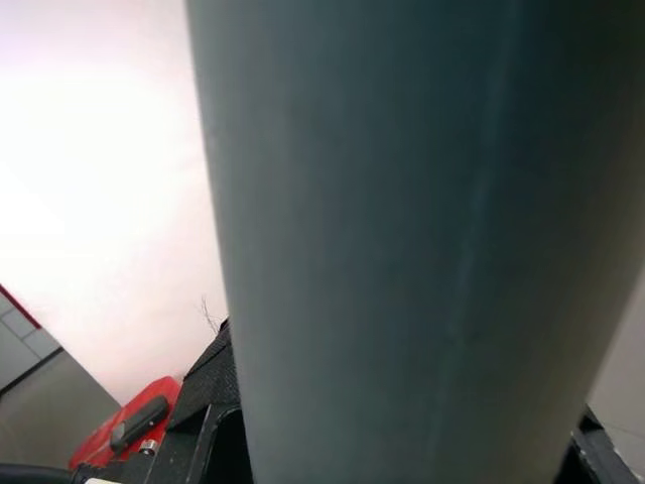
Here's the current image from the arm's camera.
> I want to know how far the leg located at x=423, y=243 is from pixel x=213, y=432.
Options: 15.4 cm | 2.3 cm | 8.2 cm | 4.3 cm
4.3 cm
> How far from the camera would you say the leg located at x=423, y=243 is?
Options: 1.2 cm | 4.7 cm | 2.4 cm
4.7 cm
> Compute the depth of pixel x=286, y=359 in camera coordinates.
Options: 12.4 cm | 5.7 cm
5.7 cm
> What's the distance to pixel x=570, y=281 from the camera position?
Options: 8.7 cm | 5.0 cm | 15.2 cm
5.0 cm
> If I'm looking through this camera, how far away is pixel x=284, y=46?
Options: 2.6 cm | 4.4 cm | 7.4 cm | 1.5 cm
4.4 cm
